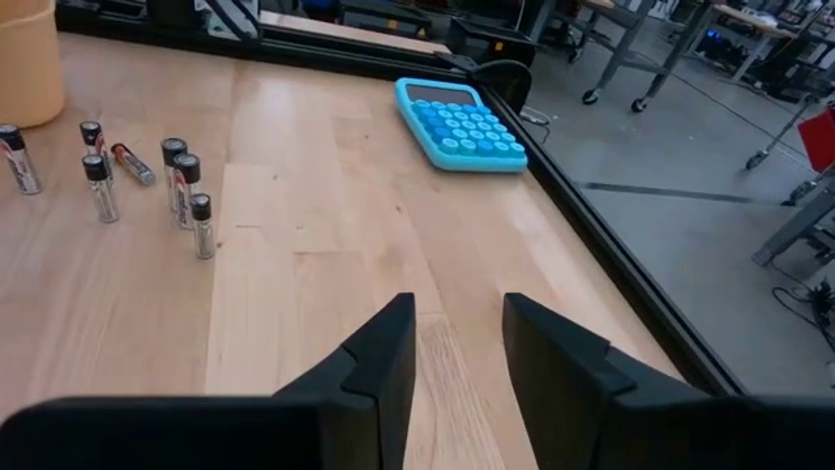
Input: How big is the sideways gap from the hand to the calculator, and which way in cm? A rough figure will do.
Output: right 4
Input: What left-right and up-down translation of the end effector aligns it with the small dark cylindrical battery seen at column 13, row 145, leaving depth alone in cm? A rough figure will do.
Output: left 24 and up 2
